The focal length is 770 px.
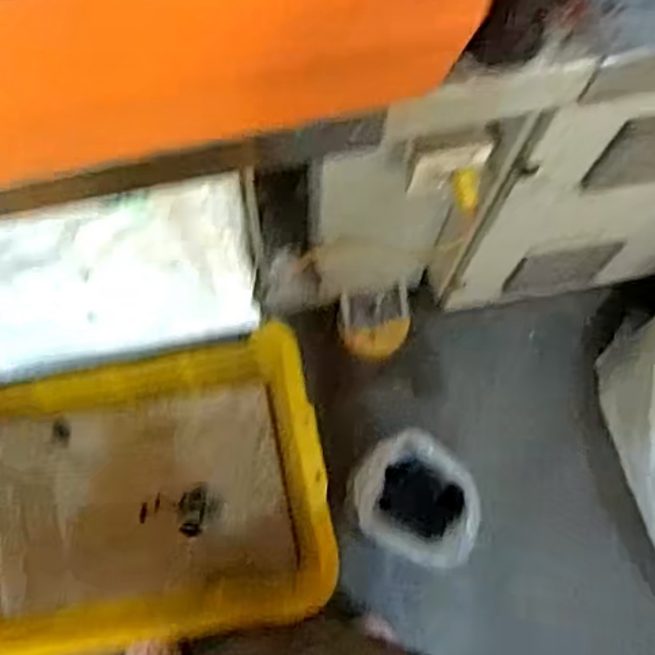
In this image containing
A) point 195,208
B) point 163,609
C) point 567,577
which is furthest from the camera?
point 567,577

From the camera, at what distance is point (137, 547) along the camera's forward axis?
49.99 inches

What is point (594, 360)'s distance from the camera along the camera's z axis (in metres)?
1.363

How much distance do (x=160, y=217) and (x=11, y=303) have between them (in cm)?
26.0

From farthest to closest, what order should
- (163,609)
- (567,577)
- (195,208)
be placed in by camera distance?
(567,577)
(163,609)
(195,208)

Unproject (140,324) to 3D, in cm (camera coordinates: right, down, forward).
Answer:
(-29.1, -0.4, 117.4)

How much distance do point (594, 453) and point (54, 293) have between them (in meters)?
0.936

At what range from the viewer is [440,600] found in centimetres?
135.6

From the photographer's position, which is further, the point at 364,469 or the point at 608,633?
the point at 608,633

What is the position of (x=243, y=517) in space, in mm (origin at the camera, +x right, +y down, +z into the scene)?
(-141, 317, 1278)

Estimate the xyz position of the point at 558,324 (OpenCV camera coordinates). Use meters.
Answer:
(0.387, -0.005, 1.341)

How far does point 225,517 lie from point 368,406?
12.59 inches

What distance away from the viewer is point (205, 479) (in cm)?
136.8

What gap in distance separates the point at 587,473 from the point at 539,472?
79mm

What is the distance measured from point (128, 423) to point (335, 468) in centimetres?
38.2

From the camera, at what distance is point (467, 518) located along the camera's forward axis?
1.137 m

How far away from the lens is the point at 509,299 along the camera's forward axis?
123.2 cm

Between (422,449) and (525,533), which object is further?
(525,533)

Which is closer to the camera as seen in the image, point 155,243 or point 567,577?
point 155,243

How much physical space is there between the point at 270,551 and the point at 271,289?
0.434 meters

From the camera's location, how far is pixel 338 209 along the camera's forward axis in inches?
49.48

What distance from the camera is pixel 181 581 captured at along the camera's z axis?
125.0cm

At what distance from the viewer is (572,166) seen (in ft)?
3.363
